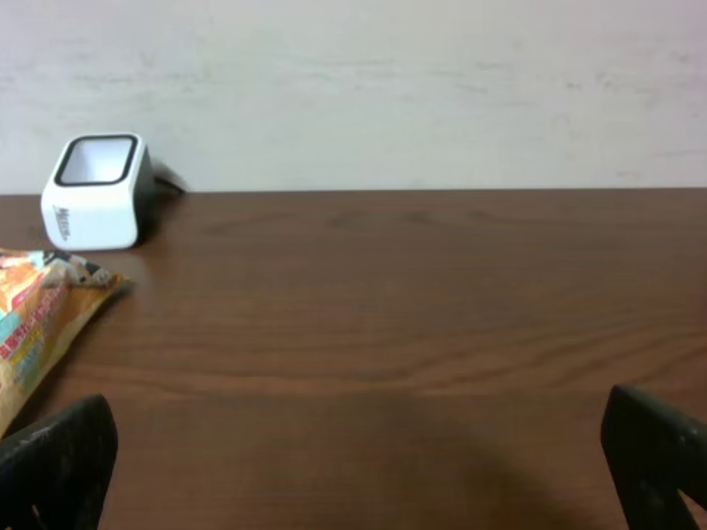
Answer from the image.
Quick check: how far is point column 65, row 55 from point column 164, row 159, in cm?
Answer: They're about 15.0 cm apart.
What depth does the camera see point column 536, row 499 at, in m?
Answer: Roughly 0.255 m.
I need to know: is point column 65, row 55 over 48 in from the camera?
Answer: no
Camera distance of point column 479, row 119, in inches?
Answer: I'd say 22.7 in.
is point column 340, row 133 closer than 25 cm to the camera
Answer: no
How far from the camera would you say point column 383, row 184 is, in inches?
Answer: 24.2 in or so.
